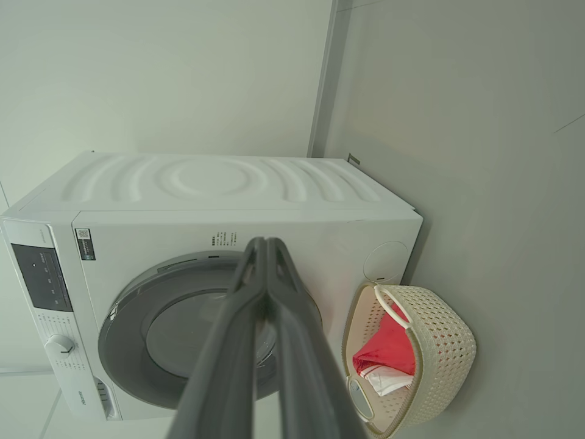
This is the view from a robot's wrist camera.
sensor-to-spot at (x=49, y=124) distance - 86 cm
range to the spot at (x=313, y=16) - 94 cm
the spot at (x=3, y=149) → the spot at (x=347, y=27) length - 114 cm
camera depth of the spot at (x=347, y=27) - 96 cm
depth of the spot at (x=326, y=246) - 60 cm
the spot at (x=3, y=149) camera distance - 85 cm
